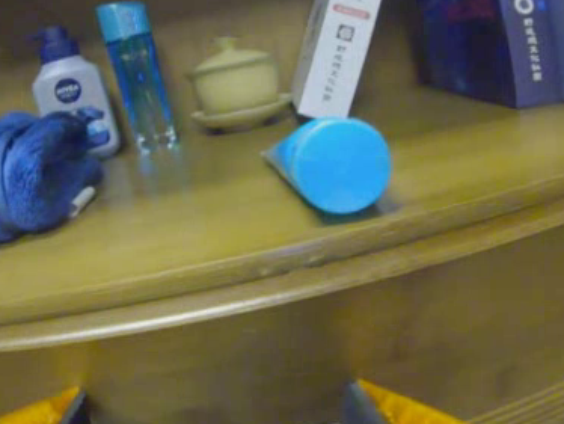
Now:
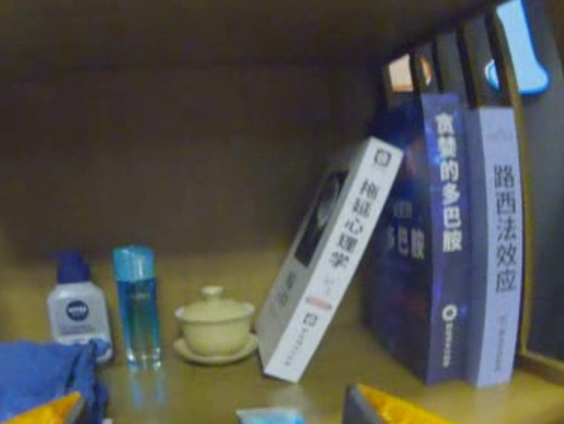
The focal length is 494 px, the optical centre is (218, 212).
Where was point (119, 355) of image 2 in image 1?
[127, 140]
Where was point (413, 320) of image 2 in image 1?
[480, 32]
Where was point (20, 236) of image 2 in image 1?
[4, 40]
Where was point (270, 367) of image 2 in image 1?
[305, 105]
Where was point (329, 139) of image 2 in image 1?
out of view
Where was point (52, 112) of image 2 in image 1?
out of view
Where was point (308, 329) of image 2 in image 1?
[345, 46]
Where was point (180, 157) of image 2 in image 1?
out of view
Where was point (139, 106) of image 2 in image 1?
out of view
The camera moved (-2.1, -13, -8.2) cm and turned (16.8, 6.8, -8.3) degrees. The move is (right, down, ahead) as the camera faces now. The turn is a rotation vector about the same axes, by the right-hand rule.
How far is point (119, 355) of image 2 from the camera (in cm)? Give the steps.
In image 1: (127, 140)
Lens distortion: too large to triangulate
Estimated depth ~ 50.7 cm
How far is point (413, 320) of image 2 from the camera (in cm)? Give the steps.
In image 1: (480, 32)
Lens distortion: too large to triangulate
Estimated depth ~ 39.4 cm
